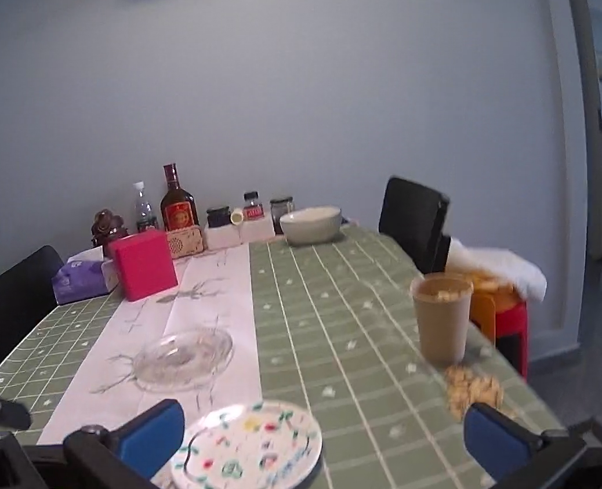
The depth at the spot at (525, 416) is 350 mm.
The depth at the spot at (207, 72) is 1139 mm.
The depth at the spot at (486, 73) is 1208 mm.
The depth at the spot at (409, 456) is 335 mm.
The depth at the spot at (486, 9) is 1154 mm.
The depth at the spot at (181, 452) is 372 mm.
The segment joining the spot at (181, 452) and the spot at (486, 9) has a length of 1420 mm.
The camera's distance to the spot at (301, 245) comes out to 1027 mm.
